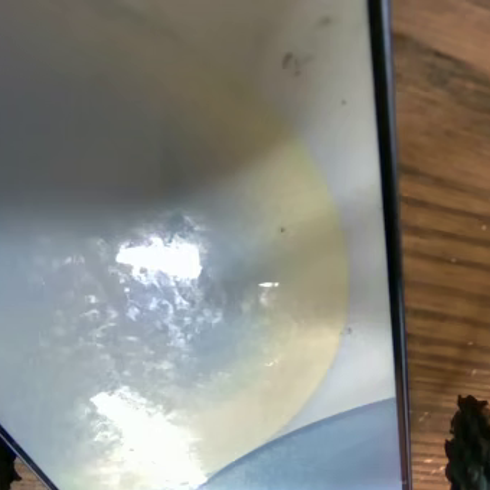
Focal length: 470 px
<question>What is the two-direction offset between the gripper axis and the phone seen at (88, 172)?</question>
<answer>2.0 centimetres left / 5.4 centimetres up</answer>
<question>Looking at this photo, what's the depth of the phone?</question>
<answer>6.7 centimetres</answer>
